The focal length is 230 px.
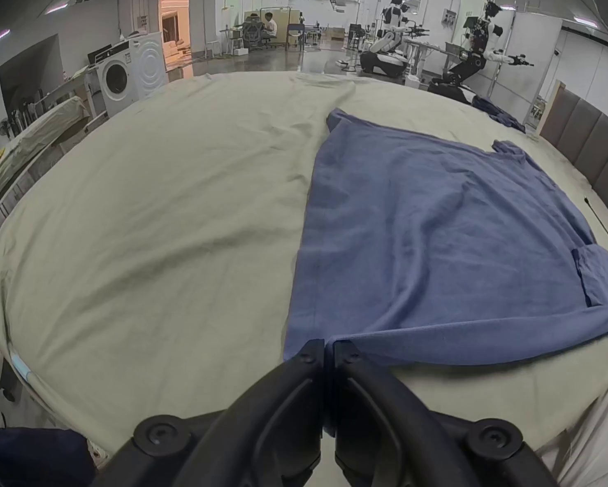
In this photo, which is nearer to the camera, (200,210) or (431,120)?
(200,210)

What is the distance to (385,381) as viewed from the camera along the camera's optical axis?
0.07 m

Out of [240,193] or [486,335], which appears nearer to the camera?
[486,335]

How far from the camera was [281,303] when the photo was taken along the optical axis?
0.18m

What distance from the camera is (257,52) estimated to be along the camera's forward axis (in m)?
4.61

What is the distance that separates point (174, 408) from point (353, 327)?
0.491ft

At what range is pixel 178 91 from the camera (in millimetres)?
653

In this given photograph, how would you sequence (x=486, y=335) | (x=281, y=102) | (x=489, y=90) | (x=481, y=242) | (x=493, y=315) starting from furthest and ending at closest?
1. (x=489, y=90)
2. (x=281, y=102)
3. (x=481, y=242)
4. (x=493, y=315)
5. (x=486, y=335)

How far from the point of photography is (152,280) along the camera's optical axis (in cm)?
19.1

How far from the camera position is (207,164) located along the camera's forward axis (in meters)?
0.31

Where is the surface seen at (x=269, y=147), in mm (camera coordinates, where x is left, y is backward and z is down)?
(56, -341, -148)

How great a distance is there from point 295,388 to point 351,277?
5.22 inches

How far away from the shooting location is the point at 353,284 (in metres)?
0.19

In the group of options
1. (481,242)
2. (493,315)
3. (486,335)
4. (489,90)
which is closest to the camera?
(486,335)

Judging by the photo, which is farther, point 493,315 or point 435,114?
point 435,114

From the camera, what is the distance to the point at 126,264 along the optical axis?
0.653 ft

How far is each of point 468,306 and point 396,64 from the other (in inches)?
165.15

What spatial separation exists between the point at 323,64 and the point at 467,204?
4736 millimetres

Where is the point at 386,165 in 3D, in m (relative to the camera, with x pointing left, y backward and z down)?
(-0.121, -0.318, -0.116)

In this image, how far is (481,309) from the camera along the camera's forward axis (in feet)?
0.57

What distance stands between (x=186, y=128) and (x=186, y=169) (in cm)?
17.7

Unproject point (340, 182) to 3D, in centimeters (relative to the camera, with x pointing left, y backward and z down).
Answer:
(-4.4, -27.8, -7.4)

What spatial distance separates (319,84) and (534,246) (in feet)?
2.41
